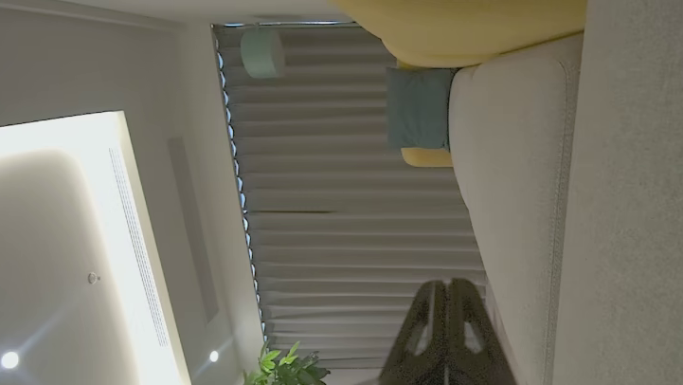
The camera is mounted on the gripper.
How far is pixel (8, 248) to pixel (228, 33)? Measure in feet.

6.9

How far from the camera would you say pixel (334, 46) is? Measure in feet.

12.4

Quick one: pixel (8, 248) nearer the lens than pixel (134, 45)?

Yep.

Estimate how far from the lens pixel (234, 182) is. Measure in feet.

13.3

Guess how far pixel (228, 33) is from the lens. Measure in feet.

12.7

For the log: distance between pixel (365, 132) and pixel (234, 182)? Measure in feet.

3.7

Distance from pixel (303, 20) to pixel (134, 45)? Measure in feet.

3.6

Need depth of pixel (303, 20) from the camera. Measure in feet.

11.8

